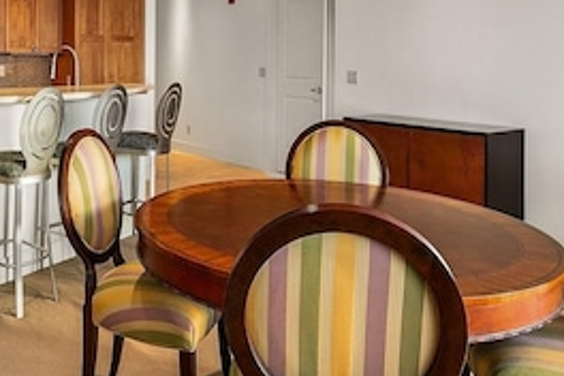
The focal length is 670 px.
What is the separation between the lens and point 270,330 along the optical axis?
1.41 m

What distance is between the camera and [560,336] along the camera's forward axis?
79.4 inches

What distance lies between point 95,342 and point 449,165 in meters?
2.89

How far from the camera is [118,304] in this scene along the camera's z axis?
7.08 feet

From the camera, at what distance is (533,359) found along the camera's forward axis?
192 cm

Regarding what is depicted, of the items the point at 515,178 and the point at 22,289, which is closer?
the point at 22,289

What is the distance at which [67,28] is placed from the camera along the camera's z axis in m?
6.29

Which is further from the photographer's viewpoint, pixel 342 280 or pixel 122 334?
pixel 122 334

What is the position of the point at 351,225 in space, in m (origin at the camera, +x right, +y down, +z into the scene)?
(0.12, 0.07, 1.30)

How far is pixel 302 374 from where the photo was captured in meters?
1.41

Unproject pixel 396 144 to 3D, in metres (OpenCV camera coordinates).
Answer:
(0.75, -0.32, 4.85)

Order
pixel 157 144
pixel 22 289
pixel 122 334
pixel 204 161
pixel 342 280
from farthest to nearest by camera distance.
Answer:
pixel 204 161 > pixel 157 144 > pixel 22 289 > pixel 122 334 > pixel 342 280

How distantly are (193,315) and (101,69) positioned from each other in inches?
193

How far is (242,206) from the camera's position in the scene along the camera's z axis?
2322mm

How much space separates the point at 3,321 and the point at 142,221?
1.50 metres

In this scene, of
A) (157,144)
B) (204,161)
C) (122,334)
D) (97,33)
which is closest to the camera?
(122,334)

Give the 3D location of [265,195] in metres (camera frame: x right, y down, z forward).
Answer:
(-0.07, 0.02, 2.51)

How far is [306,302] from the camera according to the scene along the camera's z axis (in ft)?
4.50

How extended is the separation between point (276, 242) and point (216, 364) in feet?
5.73

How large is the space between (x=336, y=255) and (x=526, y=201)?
3727mm

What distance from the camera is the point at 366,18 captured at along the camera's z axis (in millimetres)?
5436

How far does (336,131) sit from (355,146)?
0.11m

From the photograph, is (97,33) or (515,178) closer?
(515,178)
